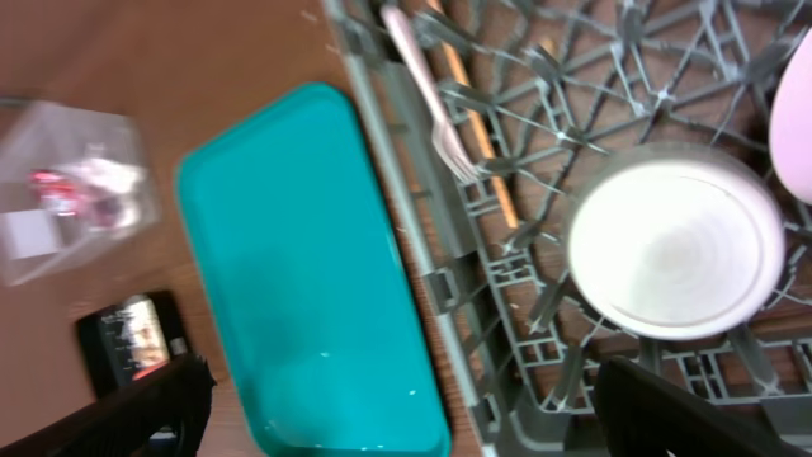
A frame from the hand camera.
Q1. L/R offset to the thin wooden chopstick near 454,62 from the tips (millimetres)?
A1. 39 mm to the right.

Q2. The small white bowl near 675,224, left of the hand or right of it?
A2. Right.

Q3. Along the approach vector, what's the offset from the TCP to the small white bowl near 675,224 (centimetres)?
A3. 12.1 cm.

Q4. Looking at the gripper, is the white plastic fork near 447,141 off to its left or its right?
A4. Right.

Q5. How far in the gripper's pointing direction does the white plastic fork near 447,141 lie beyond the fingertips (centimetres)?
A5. 26.3 cm.

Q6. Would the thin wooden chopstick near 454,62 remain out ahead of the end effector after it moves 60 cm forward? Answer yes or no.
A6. No.

